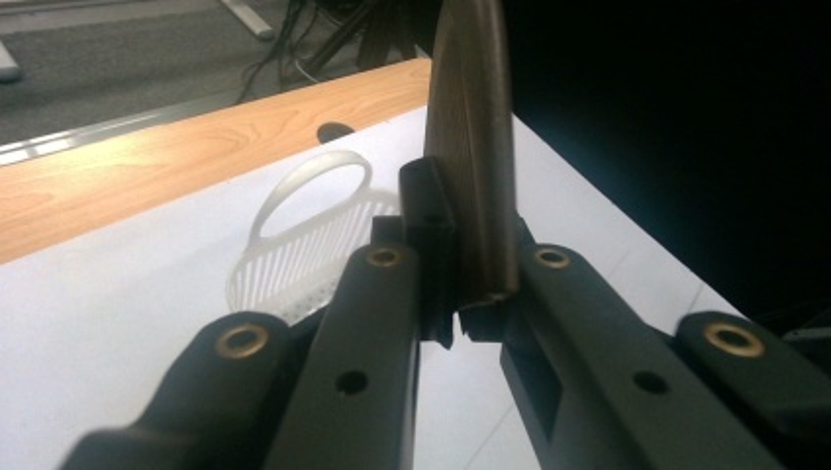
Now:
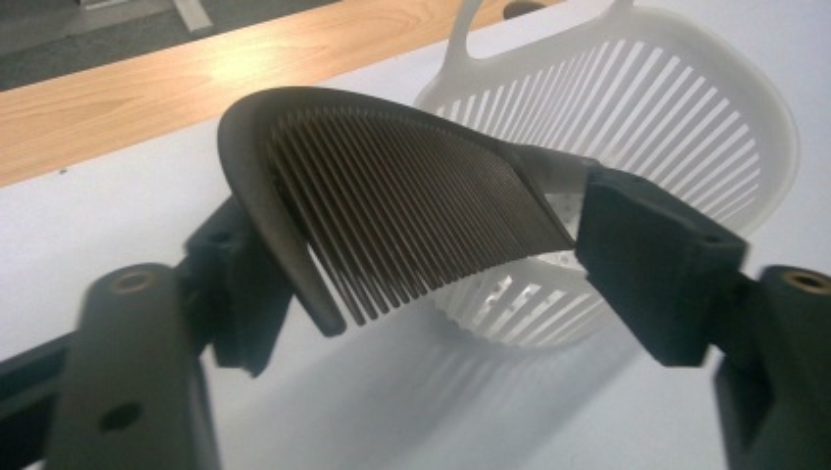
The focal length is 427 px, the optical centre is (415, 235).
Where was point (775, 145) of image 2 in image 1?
hidden
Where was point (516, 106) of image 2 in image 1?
[304, 246]
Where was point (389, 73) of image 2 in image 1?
[221, 194]
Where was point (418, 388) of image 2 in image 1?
hidden
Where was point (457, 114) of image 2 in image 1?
[261, 261]
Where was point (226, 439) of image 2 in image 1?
out of view
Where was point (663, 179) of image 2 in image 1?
hidden
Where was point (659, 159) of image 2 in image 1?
hidden
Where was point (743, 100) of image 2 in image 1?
hidden
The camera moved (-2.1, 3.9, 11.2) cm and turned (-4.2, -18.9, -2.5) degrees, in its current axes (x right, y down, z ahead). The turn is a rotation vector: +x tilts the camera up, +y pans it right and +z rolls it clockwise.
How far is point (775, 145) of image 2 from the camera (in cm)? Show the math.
Same point in image 1: hidden, so can't triangulate
Depth ≈ 14.3 cm
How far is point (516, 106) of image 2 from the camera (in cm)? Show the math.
Same point in image 1: (304, 246)
Lens distortion: small
Without the rotation = (304, 246) rotated by (4.2, 18.9, 2.5) degrees = (448, 213)
Disparity in y = 213 - 106 = 107 px
Pixels from centre = 213 - 235 = -22 px
Depth = (focal length * move down - pixels from centre * move ahead) / disparity = (427 * 3.9 - (-22) * 11.2) / 107 = (1665.3 - (-246.4)) / 107 = 1911.7 / 107 = 17.9 cm
